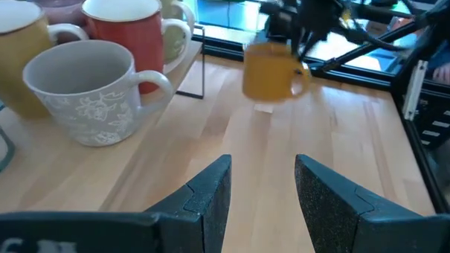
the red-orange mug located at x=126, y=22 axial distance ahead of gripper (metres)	0.200
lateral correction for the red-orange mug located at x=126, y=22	left
